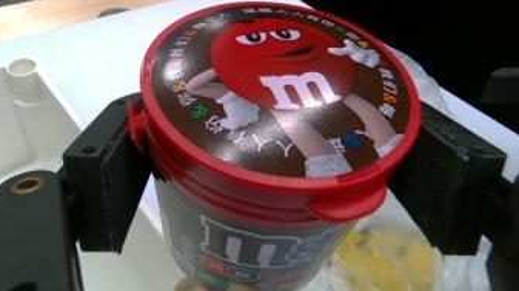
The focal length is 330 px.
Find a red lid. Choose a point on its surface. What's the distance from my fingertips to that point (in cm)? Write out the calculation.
Where the fingertips would meet: at (259, 128), depth ≈ 11.2 cm
Red lid: at (282, 102), depth ≈ 7.5 cm
Ahead = object depth − fingertip depth = 7.5 − 11.2 = -3.7 cm
Right of the fingertips ≈ 0.2 cm
Down from the fingertips ≈ -0.8 cm
Distance = √(ahead² + right² + down²) = √((-3.7)² + 0.2² + (-0.8)²) = 3.8 cm
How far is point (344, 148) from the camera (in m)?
0.07
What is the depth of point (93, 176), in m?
0.07
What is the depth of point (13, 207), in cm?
6.1
